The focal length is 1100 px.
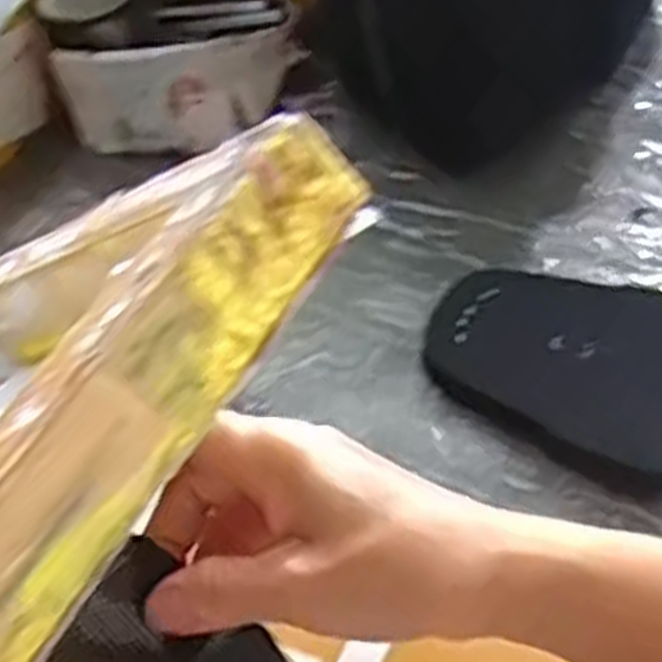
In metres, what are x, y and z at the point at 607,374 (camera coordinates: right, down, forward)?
(0.132, 0.021, 0.519)

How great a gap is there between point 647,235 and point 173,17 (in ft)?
1.047

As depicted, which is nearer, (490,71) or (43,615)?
(43,615)

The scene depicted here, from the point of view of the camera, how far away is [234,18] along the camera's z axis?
26.23 inches

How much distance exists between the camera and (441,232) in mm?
619

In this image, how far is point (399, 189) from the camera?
0.647m

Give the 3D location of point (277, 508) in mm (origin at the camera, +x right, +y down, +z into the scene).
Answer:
(-16, 54, 340)

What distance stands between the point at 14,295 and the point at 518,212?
335mm

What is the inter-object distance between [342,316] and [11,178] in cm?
25.3

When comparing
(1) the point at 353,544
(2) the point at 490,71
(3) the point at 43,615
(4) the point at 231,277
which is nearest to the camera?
(3) the point at 43,615

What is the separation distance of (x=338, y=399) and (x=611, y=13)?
0.299 meters

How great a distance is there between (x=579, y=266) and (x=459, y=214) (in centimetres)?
7.8

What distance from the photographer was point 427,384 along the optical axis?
55.5 centimetres

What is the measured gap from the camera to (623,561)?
12.70 inches

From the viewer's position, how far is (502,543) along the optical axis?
1.068 feet

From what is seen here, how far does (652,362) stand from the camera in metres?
0.523

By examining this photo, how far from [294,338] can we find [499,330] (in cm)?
11.3

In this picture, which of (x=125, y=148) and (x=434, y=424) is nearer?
(x=434, y=424)

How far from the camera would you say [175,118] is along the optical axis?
666 mm

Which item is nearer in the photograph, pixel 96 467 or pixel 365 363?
pixel 96 467

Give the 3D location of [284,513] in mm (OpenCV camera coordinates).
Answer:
(-14, 56, 337)

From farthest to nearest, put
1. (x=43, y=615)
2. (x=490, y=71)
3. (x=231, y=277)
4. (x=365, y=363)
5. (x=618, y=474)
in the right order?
(x=490, y=71) > (x=365, y=363) > (x=618, y=474) > (x=231, y=277) > (x=43, y=615)

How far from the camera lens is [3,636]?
8.54 inches
